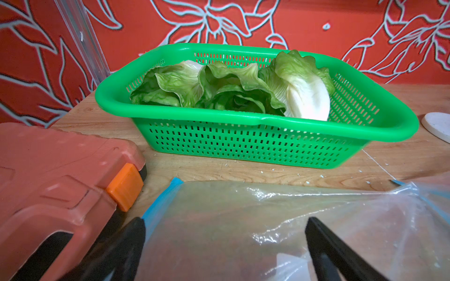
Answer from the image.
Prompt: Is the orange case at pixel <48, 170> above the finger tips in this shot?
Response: Yes.

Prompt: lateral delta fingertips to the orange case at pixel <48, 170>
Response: Left by 0.169 meters.

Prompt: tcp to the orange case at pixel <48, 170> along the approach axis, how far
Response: 0.056 meters.

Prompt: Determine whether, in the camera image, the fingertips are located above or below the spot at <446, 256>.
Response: Above.

